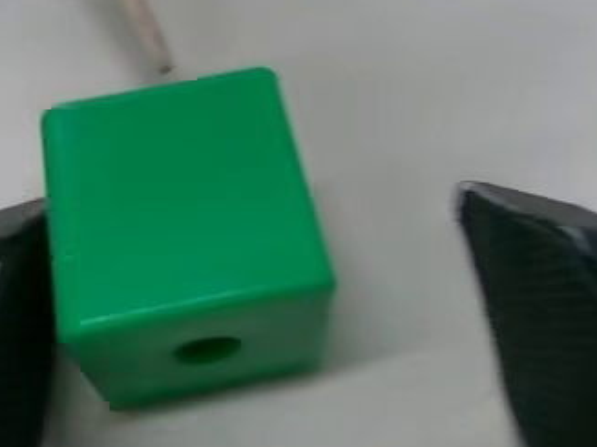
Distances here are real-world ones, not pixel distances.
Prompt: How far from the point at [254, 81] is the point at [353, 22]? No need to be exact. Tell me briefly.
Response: My estimate is 4 centimetres.

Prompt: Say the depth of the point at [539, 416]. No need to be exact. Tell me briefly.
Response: Somewhere near 9 centimetres.

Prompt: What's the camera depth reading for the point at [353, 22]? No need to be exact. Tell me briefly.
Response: Roughly 12 centimetres.

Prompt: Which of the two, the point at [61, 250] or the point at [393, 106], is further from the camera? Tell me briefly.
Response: The point at [393, 106] is further away.

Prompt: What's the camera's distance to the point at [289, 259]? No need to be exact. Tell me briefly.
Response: About 8 centimetres.

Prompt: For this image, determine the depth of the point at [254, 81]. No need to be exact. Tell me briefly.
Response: I'd estimate 9 centimetres.

